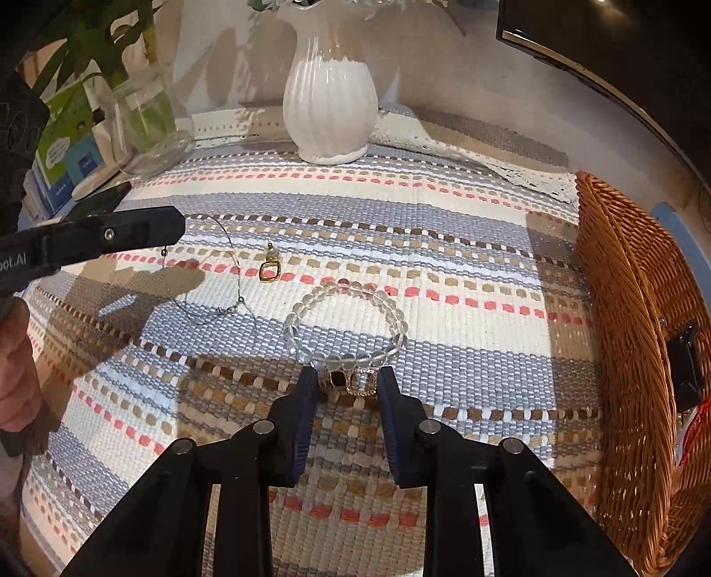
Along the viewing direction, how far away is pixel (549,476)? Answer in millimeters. around 48 millimeters
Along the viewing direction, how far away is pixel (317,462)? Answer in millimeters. around 107 millimeters
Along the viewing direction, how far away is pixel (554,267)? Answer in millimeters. around 174 millimeters
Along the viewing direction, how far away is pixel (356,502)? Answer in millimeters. around 96 millimeters
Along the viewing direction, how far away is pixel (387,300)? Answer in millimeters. around 157 millimeters
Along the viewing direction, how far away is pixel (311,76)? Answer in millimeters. around 173 millimeters
